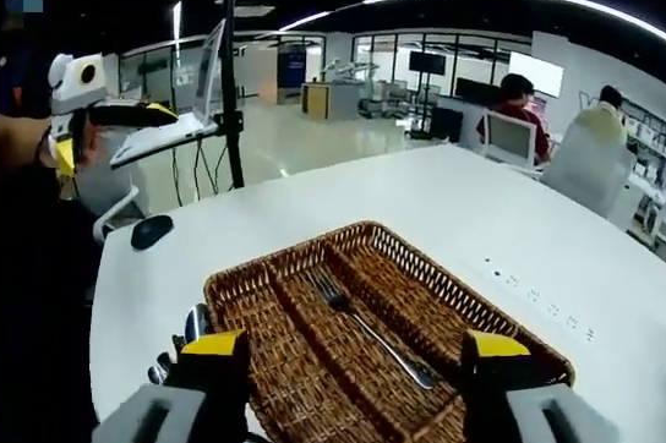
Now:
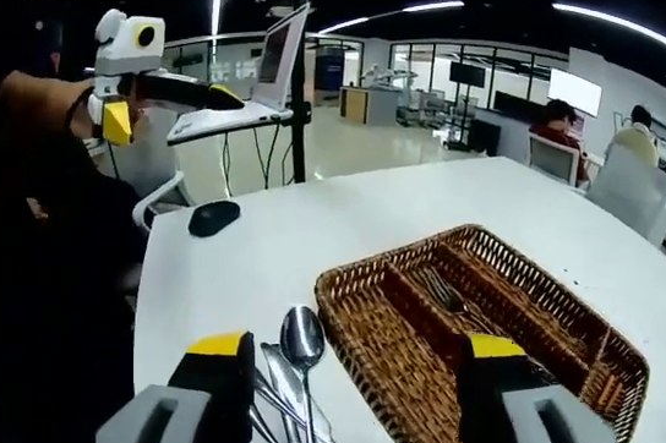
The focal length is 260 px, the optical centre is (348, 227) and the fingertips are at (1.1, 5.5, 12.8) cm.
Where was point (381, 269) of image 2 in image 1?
[266, 270]
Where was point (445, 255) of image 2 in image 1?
[331, 254]
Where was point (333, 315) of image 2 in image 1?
[225, 311]
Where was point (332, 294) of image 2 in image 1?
[222, 293]
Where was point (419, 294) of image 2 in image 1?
[288, 292]
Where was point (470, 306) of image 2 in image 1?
[356, 303]
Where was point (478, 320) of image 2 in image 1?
[360, 316]
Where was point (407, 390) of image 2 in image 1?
[278, 379]
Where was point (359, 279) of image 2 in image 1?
[248, 279]
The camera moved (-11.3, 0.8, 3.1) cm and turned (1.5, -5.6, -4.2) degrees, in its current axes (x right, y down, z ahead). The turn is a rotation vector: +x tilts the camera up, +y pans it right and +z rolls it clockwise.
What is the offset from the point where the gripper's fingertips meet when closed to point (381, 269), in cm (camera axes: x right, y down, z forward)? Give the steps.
Same point in image 1: (266, 270)
Lens distortion: small
Corrected for the turn = (266, 270) rotated by (-1.5, 5.6, 4.2) degrees = (290, 271)
Parallax in x = 290 - 381 = -91 px
Pixels from centre = 290 - 348 = -58 px
Depth = (focal length · move right - pixels from centre · move ahead) / parallax = (260 · (-11.3) - (-58) · 3.1) / (-91) = (-2938 - (-179.8)) / (-91) = -2758.2 / (-91) = 30.3 cm
Right of the camera ≈ 3.8 cm
Down from the camera ≈ 5.1 cm
Offset = (right, down, depth) - fingertips = (3.8, 5.1, 30.3) - (1.1, 5.5, 12.8) = (2.7, -0.4, 17.5) cm
Would the fingertips close on that exact spot? no
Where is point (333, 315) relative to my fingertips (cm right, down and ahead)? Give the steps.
Same point in image 1: (225, 311)
Lens distortion: too large to triangulate
Depth by eye ≈ 21.6 cm
Right of the camera ≈ -1.3 cm
Down from the camera ≈ 7.6 cm
Offset = (right, down, depth) - fingertips = (-1.3, 7.6, 21.6) - (1.1, 5.5, 12.8) = (-2.4, 2.1, 8.8) cm
Would the fingertips close on that exact spot? no
